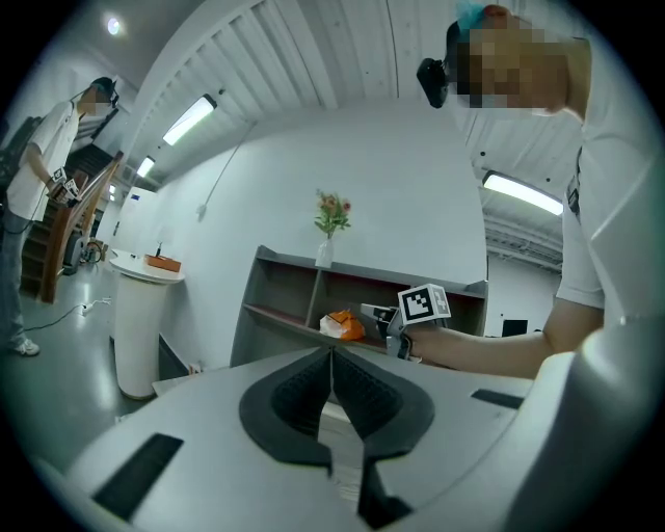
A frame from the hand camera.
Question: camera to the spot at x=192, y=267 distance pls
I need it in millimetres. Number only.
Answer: 1015

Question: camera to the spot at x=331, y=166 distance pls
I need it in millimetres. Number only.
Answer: 848

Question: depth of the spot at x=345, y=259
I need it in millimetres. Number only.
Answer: 691

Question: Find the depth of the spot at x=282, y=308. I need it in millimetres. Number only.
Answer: 705

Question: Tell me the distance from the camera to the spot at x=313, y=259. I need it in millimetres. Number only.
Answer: 723

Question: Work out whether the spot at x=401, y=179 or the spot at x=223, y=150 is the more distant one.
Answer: spot at x=223, y=150

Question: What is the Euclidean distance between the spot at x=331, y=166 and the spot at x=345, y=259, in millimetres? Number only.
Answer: 592

